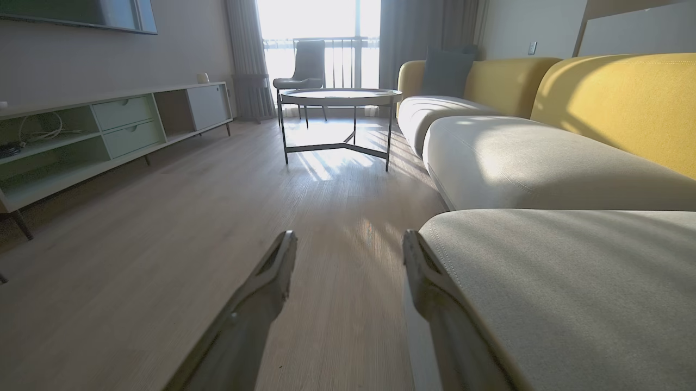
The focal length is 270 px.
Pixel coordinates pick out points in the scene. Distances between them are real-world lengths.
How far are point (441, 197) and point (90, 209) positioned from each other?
1813mm

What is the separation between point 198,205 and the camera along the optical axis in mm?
1360

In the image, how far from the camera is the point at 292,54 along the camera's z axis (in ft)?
12.271

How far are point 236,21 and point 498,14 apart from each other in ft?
10.262

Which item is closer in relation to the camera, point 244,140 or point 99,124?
point 99,124

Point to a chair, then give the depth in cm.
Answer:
(307, 65), 344.7 cm

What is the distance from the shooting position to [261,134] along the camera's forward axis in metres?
2.828

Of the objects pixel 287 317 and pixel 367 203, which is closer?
pixel 287 317

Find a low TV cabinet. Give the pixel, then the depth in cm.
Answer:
[109,130], 145.9 cm

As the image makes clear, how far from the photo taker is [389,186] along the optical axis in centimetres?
150.4

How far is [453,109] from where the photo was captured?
172.3cm

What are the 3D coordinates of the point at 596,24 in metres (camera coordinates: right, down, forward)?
(1.488, -1.015, 1.520)

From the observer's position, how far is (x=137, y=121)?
1634 mm

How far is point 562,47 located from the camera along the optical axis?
1.763 meters

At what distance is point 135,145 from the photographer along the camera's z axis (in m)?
1.626

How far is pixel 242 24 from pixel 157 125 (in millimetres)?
2382

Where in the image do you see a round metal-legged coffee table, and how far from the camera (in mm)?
(340, 98), 1544 mm

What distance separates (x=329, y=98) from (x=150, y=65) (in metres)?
1.834

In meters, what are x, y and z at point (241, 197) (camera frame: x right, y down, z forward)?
(-0.570, 0.018, 1.435)

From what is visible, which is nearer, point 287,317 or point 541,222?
point 541,222
